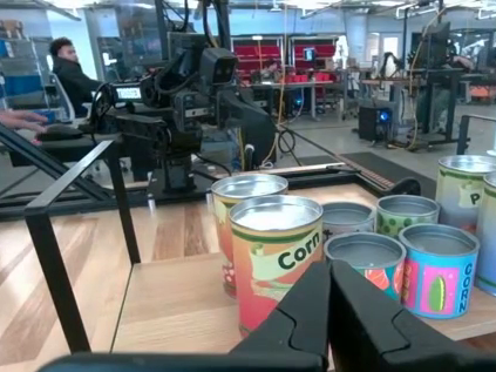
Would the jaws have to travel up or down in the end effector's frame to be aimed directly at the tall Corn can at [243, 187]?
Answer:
down
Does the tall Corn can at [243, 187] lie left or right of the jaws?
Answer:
left
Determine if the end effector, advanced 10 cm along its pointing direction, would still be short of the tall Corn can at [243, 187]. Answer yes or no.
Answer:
yes
